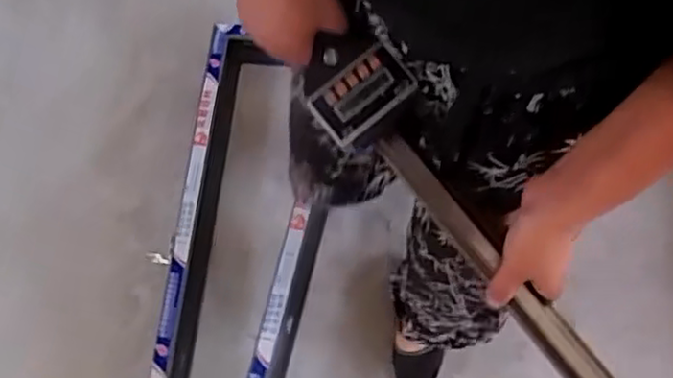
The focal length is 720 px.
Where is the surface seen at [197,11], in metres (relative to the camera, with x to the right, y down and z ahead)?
(-0.315, -0.400, 1.619)

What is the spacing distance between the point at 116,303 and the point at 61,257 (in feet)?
0.545

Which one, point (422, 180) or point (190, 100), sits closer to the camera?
point (422, 180)

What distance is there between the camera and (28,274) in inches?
59.33

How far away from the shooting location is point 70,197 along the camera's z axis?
1.542 meters

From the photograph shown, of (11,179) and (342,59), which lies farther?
(11,179)

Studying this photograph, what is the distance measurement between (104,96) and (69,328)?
0.516 metres

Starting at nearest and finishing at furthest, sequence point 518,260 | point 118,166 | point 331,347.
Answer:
point 518,260, point 331,347, point 118,166

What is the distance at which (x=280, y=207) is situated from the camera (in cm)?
147.2

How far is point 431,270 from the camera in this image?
85.7 centimetres

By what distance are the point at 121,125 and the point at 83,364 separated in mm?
515

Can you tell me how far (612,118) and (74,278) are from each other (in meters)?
1.244

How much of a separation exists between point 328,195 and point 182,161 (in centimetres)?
70.0

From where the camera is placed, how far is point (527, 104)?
53.5 cm

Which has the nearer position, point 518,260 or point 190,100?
point 518,260

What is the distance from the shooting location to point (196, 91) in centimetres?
158.2

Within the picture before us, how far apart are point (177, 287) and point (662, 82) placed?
1.057 meters

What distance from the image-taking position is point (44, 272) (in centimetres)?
150.9

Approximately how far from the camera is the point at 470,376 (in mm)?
1342

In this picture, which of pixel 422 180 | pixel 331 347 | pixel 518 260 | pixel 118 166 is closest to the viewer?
pixel 518 260

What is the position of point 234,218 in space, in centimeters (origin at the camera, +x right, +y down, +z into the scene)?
(-21.0, 6.0, 147.4)

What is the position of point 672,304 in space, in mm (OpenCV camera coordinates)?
(675, 232, 1439)

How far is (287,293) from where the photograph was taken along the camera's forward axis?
1292 millimetres
